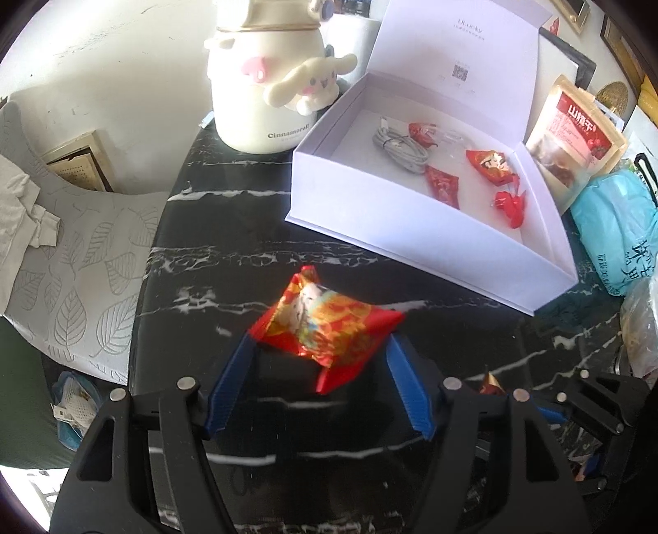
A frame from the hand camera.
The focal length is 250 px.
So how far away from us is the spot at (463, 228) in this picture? 12.7 centimeters.
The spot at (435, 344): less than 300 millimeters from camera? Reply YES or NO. YES
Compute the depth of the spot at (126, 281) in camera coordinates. Roughly 41.5 centimeters from the viewpoint.
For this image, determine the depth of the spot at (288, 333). 12.3 centimeters or so.
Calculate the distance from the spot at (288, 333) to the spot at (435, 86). roughly 31.4 centimeters
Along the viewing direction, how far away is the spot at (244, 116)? Estimated at 16.6 centimeters.
